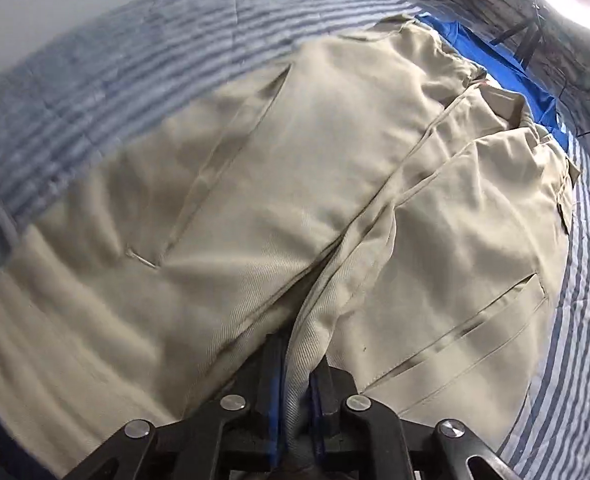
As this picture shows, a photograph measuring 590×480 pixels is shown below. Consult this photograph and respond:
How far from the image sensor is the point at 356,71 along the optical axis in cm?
22.7

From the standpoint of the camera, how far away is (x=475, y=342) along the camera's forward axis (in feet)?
0.480

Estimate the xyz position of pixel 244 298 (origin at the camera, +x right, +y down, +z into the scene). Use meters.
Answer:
(-0.021, 0.024, 0.127)

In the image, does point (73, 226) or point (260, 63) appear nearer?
point (73, 226)

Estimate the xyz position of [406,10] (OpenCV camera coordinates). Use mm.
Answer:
(214, -442, 444)

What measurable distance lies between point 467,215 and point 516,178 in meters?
0.101

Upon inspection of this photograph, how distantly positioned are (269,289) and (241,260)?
0.061 ft

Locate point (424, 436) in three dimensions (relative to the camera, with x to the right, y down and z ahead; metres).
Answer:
(0.036, 0.052, 0.066)

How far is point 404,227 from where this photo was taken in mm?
167

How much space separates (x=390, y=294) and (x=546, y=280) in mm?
143

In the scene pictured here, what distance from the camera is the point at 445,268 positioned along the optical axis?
0.160 meters

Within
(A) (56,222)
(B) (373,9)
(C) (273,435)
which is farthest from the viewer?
(B) (373,9)

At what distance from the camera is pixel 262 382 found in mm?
86

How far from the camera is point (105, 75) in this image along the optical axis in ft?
0.740

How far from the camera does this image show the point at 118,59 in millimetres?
238

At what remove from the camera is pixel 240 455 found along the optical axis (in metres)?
0.062

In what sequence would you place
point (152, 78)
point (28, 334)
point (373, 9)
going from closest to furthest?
point (28, 334), point (152, 78), point (373, 9)

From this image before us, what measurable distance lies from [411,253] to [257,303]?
8.9 centimetres

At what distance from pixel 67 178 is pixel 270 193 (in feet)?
0.502

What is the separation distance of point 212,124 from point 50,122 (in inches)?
6.57

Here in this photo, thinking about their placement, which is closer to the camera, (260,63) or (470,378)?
(470,378)

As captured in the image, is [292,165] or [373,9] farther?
[373,9]

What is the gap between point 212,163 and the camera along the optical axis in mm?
162
